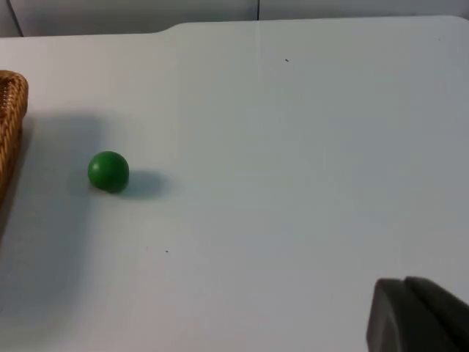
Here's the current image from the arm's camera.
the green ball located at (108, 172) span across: 4.2 cm
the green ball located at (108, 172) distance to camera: 46.2 cm
